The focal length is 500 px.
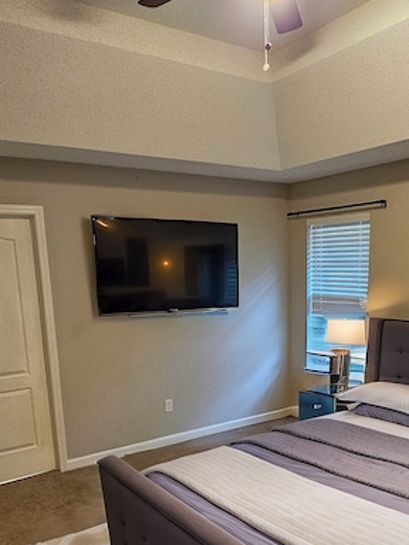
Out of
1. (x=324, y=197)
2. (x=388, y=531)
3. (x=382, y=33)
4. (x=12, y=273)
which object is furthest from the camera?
(x=324, y=197)

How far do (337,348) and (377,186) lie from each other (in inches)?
58.2

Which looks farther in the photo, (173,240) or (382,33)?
(173,240)

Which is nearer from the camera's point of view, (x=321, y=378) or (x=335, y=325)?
(x=335, y=325)

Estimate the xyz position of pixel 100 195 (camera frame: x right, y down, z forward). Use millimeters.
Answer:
(-814, -561, 4231)

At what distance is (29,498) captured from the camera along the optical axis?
11.5 feet

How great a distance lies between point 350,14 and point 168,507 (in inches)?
120

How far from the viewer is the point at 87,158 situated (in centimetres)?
390

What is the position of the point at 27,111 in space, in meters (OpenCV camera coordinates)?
(-1.04, -0.91, 3.29)

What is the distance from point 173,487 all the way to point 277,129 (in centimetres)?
298

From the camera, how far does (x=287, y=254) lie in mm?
5320

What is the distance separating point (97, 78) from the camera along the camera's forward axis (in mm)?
3389

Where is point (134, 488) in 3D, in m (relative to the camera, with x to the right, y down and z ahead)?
(-0.33, 1.03, 2.22)

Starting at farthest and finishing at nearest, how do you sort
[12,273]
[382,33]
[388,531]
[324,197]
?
[324,197], [12,273], [382,33], [388,531]

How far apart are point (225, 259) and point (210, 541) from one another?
3.25m

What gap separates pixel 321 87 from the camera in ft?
12.1

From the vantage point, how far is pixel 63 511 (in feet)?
10.7

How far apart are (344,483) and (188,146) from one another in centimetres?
264

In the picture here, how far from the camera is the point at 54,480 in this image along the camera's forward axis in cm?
381

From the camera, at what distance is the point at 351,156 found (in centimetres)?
390

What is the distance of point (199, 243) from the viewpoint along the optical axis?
15.1ft

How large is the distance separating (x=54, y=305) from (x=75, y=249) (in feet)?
1.57

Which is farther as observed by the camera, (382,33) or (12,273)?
(12,273)
